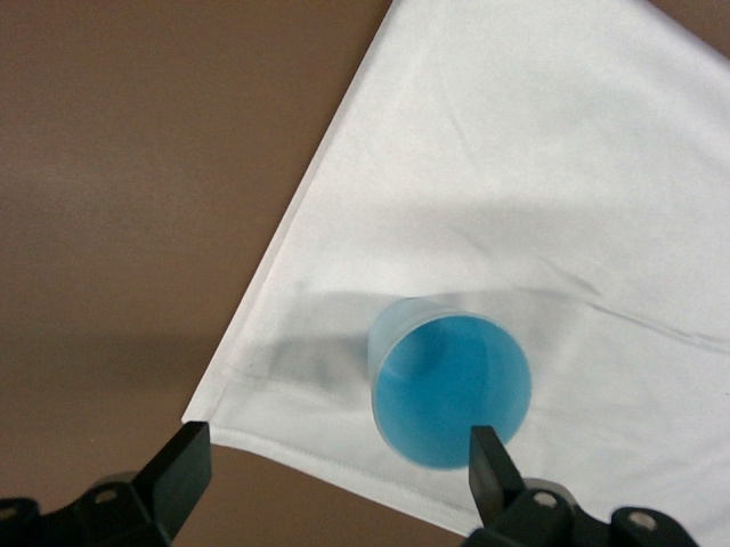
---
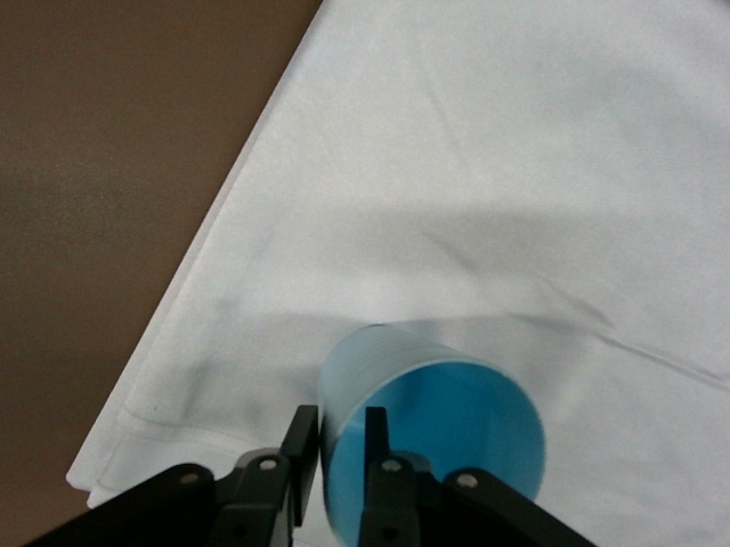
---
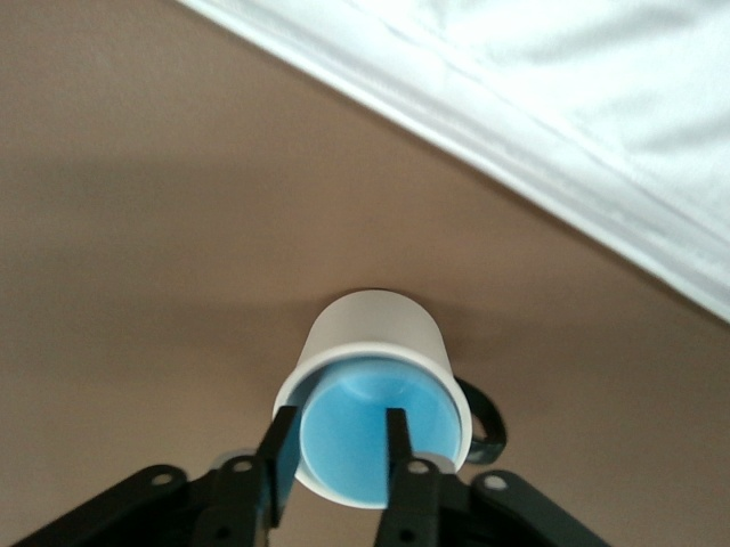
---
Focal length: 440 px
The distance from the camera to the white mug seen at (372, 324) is 9 inches.
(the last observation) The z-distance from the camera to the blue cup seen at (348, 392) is 8 inches.
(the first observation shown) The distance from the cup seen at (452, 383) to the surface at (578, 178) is 6 inches.
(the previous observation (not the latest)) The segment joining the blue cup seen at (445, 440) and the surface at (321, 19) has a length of 8 inches.
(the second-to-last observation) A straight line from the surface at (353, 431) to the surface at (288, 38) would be 7 inches long.
